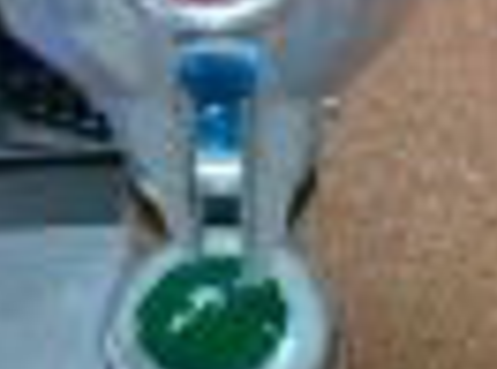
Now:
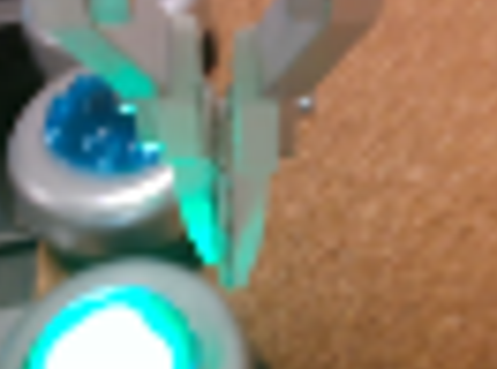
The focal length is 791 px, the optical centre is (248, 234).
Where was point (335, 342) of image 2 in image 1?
[395, 319]
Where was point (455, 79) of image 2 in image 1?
out of view
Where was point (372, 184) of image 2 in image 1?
[435, 181]
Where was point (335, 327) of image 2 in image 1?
[395, 306]
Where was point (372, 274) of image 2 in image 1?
[431, 263]
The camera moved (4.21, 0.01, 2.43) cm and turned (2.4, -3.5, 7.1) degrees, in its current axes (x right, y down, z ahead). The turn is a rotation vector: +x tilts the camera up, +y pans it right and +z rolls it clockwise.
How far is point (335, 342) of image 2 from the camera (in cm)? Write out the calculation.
In image 1: (395, 319)
Lens distortion: small
With the camera's turn undone = (395, 319) rotated by (-2.4, 3.5, -7.1) degrees = (458, 332)
Disparity in x = 458 - 335 = 123 px
Pixels from centre = 458 - 248 = 210 px
Depth = (focal length × move right - pixels from centre × move ahead) / disparity = (791 × 4.21 - 210 × 2.43) / 123 = (3330.11 - 510.3) / 123 = 2819.81 / 123 = 22.9 cm
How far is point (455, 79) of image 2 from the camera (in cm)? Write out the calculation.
In image 1: out of view, so can't triangulate
Estimated depth ≈ 28.0 cm
